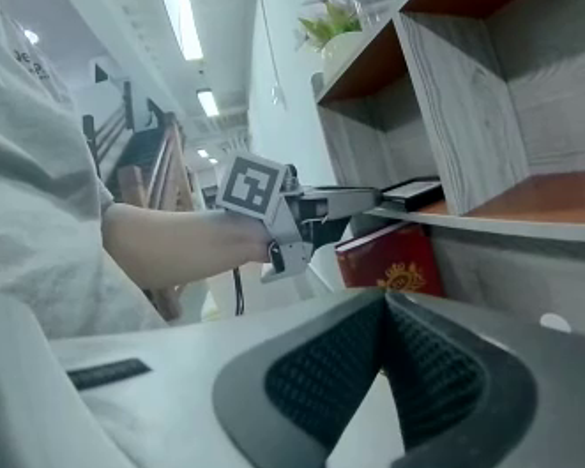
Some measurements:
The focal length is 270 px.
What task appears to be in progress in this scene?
A person appears to be using a hand-held gripper to handle a dark, flat object at a shelf.
The surface at column 303, row 202 nearer to the lens than the surface at column 554, row 53? Write 1 for yes and 0 for no.
0
Tell me the distance from the viewpoint to the surface at column 525, row 278.
About 28 centimetres.
Between the red book seen at column 391, row 262 and the surface at column 539, row 207, which is at greater depth?
The farther one is the red book seen at column 391, row 262.
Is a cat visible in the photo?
No, there is no cat.
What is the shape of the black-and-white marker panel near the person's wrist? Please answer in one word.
Square
